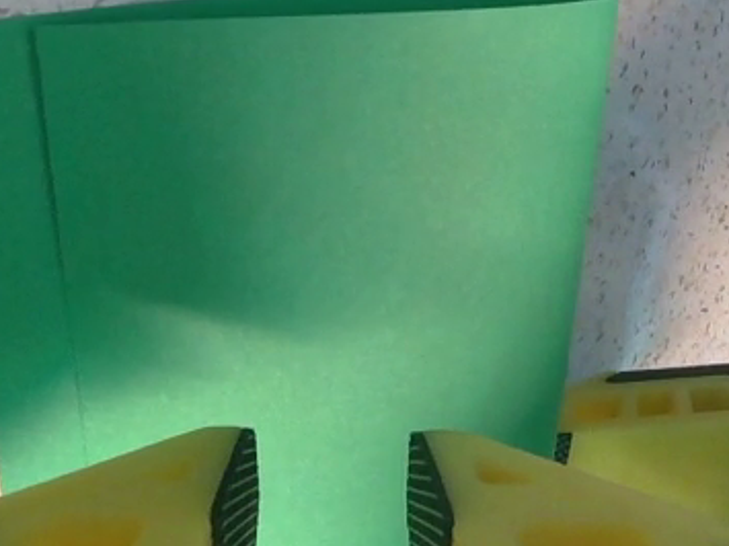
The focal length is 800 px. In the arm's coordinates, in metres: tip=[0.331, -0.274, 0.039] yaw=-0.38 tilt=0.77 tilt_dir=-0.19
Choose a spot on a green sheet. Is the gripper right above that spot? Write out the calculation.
Green sheet: at (288, 214)
Going straight down, the gripper lands at: (224, 386)
Error right in the image ≈ 0.009 m
Error up in the image ≈ 0.023 m
Image right, in the arm's axes = (cos(yaw), sin(yaw)) = (cos(-0.38), sin(-0.38)) = (0.929, -0.371)
Image up, in the arm's axes = (-sin(yaw), cos(yaw)) = (0.371, 0.929)
Move = error right × image right + error up × image up = 0.009 × (0.929, -0.371) + 0.023 × (0.371, 0.929) = (0.017, 0.018) m
Target = tip + move = (0.331, -0.274) + (0.017, 0.018) = (0.348, -0.256) m
Distance to move = √(0.017² + 0.018²) = 0.025 m
Lined up (within 0.02 m)? 0.025 ≥ 0.02, so no
